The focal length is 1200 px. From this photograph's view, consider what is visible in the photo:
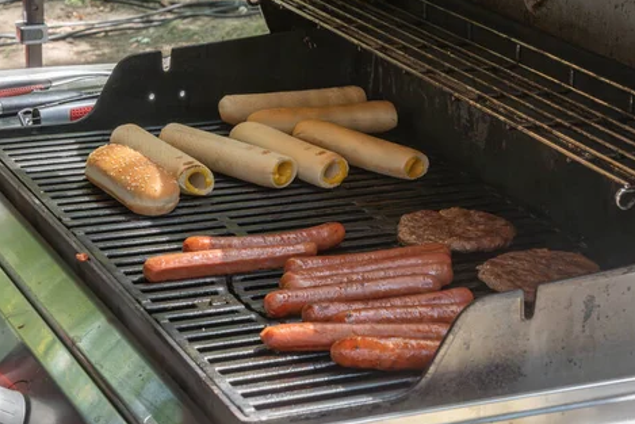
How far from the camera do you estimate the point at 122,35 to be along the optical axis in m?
9.61

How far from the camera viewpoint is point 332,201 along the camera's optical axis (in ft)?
9.65

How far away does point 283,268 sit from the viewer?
2543mm

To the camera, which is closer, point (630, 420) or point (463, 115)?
point (630, 420)

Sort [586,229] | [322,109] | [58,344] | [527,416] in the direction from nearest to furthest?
[527,416]
[58,344]
[586,229]
[322,109]

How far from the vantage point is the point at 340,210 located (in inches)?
113

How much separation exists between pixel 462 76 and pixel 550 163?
1.21 feet

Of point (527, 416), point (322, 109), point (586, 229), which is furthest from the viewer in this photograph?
point (322, 109)

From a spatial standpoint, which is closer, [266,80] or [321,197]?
[321,197]

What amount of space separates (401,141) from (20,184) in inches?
41.4

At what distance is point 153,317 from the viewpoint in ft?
7.34

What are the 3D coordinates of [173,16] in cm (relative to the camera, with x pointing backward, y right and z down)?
(-995, -120, -162)

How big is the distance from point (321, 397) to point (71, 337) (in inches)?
20.8

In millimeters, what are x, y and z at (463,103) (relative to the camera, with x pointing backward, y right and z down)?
(-3054, 373, -277)

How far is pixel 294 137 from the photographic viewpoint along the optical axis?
323 centimetres

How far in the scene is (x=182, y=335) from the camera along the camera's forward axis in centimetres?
218

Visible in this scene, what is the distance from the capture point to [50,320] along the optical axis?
232 centimetres

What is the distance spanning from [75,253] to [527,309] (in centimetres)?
101

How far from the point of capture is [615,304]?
79.8 inches

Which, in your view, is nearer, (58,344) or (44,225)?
(58,344)

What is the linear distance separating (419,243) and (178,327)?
25.0 inches

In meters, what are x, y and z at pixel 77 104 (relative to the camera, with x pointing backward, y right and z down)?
(-3.36, -0.67, -0.30)

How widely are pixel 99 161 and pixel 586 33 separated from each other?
1.19 meters
